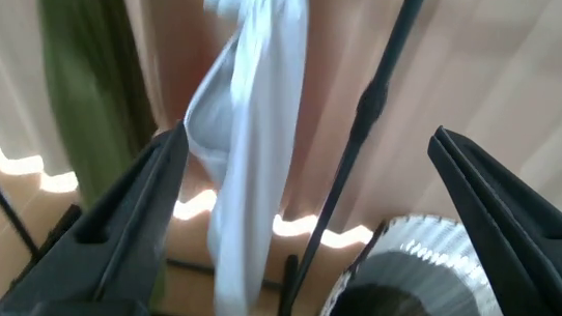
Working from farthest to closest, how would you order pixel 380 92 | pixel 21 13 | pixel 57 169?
pixel 57 169 > pixel 21 13 > pixel 380 92

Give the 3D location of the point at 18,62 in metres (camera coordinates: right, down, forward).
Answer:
(-0.560, -0.203, 0.717)

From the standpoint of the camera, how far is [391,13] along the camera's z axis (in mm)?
629

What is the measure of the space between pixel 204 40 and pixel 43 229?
2.318 feet

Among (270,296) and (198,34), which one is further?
(270,296)

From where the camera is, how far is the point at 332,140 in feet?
2.985

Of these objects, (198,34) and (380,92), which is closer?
(380,92)

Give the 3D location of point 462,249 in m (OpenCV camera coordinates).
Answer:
(0.419, 0.210, 0.767)

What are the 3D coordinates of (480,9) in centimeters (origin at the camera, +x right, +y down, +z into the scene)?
(37.0, -27.5, 61.0)

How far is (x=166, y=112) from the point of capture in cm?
85.1

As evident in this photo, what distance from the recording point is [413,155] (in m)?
0.930

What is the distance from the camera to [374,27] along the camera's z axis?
65.0 cm

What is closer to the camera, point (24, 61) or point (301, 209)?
point (24, 61)

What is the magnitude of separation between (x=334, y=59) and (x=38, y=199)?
0.911 metres

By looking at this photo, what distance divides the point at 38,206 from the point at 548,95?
4.389 feet

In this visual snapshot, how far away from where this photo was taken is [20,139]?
2.999 ft

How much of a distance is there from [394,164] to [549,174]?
1.378ft

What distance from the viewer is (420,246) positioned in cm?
82.5

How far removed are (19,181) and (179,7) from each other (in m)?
0.762

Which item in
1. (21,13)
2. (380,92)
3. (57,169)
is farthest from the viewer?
(57,169)

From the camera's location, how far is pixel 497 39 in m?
0.654

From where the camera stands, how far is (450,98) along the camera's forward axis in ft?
2.545

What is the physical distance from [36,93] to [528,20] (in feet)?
3.448
